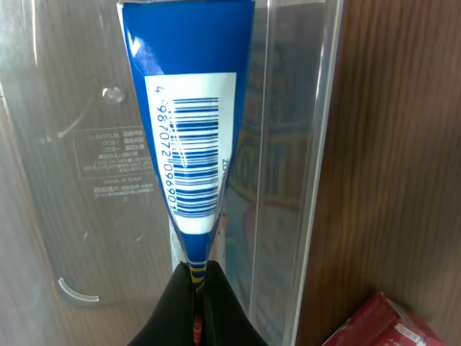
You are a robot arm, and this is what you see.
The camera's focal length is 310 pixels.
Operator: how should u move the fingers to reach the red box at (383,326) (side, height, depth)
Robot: Right: 5.9 inches, down: 5.8 inches and forward: 4.2 inches
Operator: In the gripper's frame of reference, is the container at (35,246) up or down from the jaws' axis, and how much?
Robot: Down: 2.1 inches
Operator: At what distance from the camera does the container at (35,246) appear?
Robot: Approximately 7.7 inches
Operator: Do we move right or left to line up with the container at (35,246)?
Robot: Left
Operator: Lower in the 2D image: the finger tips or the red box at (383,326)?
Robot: The red box at (383,326)
